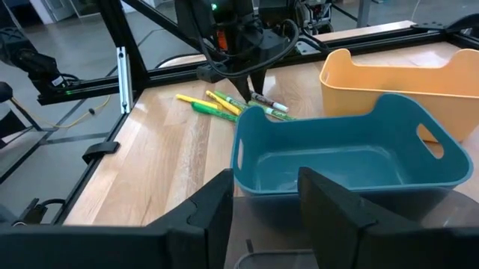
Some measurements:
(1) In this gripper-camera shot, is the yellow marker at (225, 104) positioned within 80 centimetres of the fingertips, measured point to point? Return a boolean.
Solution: true
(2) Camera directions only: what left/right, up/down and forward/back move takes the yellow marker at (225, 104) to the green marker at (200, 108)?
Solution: 5 centimetres to the left, 1 centimetre down, 0 centimetres forward
